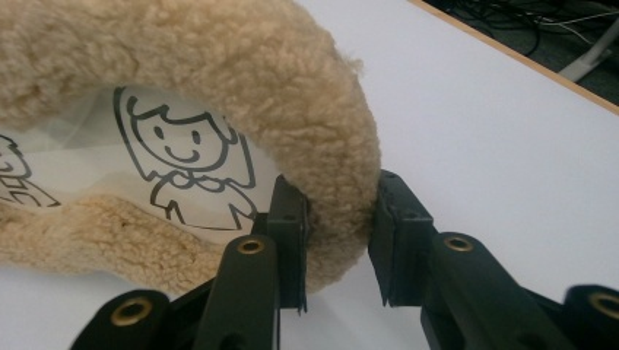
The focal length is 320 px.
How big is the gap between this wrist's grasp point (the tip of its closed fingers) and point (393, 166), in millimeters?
105

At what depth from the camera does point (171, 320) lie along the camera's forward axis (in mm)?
58

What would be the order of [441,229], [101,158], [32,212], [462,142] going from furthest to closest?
[462,142], [441,229], [32,212], [101,158]

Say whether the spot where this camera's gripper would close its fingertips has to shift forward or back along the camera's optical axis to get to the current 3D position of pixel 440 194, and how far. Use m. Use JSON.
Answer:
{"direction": "forward", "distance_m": 0.083}

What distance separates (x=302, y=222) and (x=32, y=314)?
165 mm

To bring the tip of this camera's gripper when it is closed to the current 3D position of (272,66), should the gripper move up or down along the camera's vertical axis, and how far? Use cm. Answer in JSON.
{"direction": "up", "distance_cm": 3.0}

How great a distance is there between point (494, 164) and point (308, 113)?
7.16 inches

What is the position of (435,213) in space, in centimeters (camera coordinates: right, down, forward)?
(7.5, 2.3, 18.9)

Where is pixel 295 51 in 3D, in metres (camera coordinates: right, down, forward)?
(-0.003, -0.027, 0.070)

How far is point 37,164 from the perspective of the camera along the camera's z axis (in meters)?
0.112

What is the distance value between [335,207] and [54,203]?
11.9 cm

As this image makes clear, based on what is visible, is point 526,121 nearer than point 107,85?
No

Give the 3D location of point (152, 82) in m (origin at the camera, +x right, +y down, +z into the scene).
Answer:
(-0.037, -0.022, 0.074)

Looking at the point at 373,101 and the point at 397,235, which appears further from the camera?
the point at 373,101

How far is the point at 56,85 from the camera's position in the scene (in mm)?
78

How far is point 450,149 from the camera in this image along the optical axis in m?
0.215

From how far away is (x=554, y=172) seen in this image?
0.677 feet

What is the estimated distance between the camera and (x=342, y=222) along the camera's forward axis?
0.091 m

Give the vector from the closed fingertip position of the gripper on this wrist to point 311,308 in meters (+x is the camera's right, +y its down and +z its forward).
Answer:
(-0.007, 0.061, 0.047)

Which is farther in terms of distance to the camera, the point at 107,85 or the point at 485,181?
the point at 485,181

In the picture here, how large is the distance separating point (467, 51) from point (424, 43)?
0.037 metres

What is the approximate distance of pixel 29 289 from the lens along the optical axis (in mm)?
161

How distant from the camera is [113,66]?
7.2cm

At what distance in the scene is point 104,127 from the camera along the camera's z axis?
0.099 meters

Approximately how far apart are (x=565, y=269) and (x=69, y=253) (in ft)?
0.797

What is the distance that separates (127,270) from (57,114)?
6.8cm

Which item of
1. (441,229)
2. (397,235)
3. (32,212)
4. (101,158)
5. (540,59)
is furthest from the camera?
(540,59)
